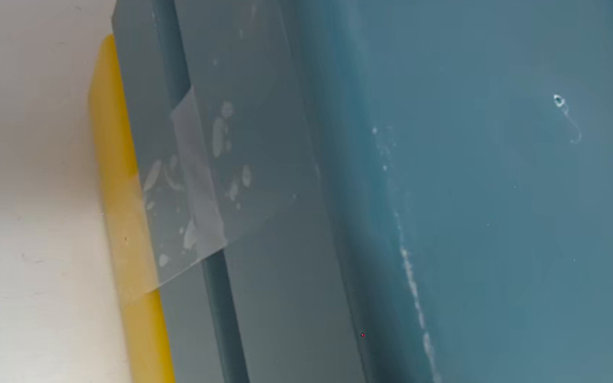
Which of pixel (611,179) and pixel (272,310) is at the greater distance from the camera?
Pixel (611,179)
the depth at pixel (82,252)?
11.1in
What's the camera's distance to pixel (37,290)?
10.5in
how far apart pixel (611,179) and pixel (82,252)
10.3in
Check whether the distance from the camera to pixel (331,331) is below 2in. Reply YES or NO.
NO
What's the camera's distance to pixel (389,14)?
4.7in
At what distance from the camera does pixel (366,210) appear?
3.8in
